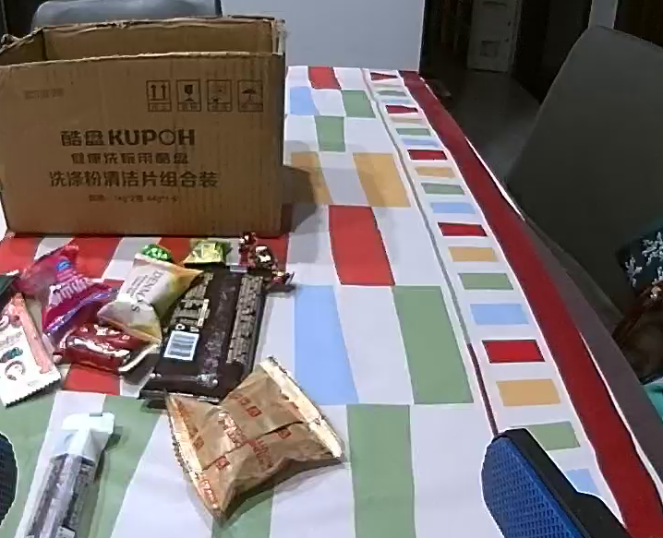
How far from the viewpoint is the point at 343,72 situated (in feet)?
2.77

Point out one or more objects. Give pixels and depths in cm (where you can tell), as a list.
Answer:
- open cardboard box (140,145): 39.0 cm
- brown crinkly bag (251,436): 25.4 cm
- dark chocolate bar (210,334): 33.7 cm
- clear tube sachet (62,496)

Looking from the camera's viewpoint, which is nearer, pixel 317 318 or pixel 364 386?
pixel 364 386

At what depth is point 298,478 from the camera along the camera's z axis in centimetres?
27.5

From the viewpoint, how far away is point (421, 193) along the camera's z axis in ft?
1.74

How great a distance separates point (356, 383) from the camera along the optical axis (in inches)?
13.20

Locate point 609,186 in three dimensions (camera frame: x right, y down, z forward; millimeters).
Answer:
(425, -121, 785)

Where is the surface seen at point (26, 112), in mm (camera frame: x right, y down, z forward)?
(-221, -117, 364)

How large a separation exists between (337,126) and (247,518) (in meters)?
0.49

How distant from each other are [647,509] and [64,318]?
0.37 meters

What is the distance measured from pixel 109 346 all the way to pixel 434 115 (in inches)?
20.96

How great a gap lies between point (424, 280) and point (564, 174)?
579mm

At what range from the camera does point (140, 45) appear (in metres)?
0.48

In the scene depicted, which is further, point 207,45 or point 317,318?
point 207,45

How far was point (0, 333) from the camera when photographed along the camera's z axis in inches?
12.69

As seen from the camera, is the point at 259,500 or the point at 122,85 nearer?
the point at 259,500

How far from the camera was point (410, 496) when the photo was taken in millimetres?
271

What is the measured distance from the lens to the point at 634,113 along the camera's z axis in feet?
2.47
